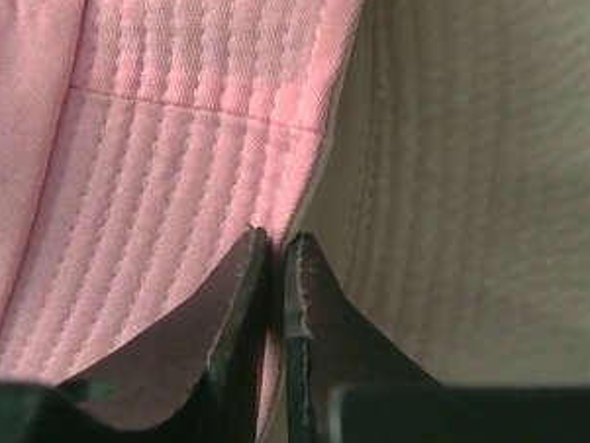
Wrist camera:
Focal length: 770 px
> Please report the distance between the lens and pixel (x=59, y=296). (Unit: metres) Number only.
0.161
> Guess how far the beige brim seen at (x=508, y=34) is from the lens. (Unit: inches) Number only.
6.5
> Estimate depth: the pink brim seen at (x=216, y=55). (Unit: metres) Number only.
0.148
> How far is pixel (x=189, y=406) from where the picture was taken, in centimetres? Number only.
7.3
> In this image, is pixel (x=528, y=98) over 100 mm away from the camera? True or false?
True
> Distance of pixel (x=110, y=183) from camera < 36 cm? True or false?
True
